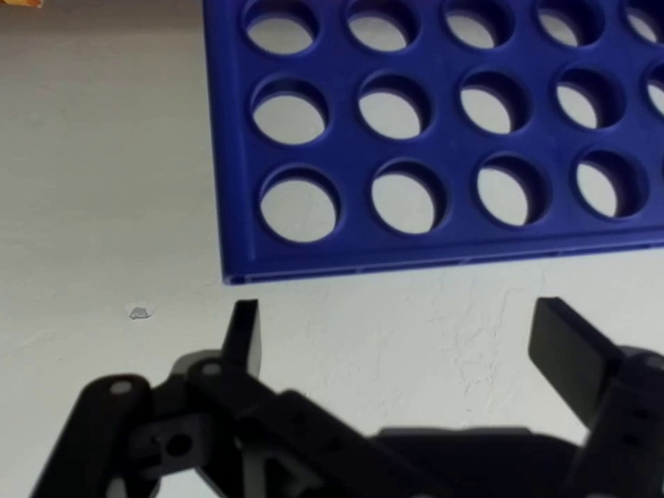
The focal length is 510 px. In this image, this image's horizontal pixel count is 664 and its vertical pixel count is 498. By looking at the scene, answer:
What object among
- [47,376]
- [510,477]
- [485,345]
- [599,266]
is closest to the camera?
[510,477]

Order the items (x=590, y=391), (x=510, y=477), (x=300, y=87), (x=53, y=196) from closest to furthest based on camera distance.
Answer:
(x=510, y=477) < (x=590, y=391) < (x=300, y=87) < (x=53, y=196)

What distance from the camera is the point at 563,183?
0.564ft

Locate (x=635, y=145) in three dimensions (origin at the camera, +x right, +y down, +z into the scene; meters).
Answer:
(0.104, -0.036, 0.181)

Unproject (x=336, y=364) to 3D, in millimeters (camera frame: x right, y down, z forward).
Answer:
(3, 85, 376)

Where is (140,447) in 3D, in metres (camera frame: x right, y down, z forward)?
(-0.037, 0.039, 0.096)

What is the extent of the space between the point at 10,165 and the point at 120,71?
0.108 metres

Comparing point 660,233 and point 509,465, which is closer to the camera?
point 509,465

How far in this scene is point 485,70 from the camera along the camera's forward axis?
0.179 metres

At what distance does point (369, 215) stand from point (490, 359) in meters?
0.284

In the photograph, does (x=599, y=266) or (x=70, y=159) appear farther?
(x=599, y=266)

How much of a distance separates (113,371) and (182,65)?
240 mm

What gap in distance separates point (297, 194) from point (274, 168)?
24.2 centimetres

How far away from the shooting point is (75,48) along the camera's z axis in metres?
0.383

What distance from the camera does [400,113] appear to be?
409 millimetres

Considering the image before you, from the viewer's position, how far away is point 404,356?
387 mm

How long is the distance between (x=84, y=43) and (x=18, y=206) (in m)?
0.137

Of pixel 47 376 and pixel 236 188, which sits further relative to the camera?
pixel 47 376

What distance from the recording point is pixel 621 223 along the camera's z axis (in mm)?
173

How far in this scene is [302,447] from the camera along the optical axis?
0.272 feet

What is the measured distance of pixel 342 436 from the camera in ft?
0.281

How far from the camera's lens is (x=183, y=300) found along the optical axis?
362 mm

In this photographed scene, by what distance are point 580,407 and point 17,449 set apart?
0.342m
